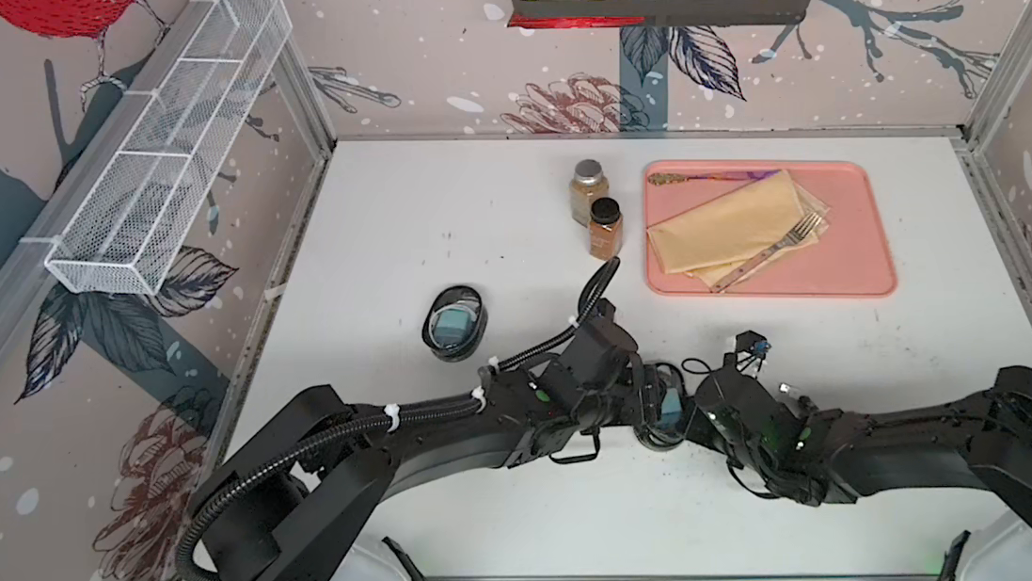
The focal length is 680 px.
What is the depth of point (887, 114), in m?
1.246
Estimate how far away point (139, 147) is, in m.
0.754
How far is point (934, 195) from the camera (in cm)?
115.1
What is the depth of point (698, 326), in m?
0.981
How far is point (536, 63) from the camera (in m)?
1.156
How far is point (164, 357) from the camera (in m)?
0.853
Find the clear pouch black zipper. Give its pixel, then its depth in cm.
(454, 322), 96.2 cm
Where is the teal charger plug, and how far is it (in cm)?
(452, 327), 95.7 cm
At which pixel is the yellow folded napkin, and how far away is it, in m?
(717, 227), 1.092 m
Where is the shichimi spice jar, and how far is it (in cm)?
(590, 185), 103.8 cm
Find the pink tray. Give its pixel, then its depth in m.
(714, 227), 1.092 m
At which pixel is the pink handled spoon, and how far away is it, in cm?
(666, 179), 116.2 cm
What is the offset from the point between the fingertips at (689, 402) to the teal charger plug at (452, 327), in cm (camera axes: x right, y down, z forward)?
-32.7, -9.0, 4.9
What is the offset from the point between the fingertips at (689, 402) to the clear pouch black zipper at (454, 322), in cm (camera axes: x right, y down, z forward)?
-32.4, -9.6, 5.5
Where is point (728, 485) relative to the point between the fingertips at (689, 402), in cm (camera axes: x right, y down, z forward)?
4.2, 8.4, -6.1
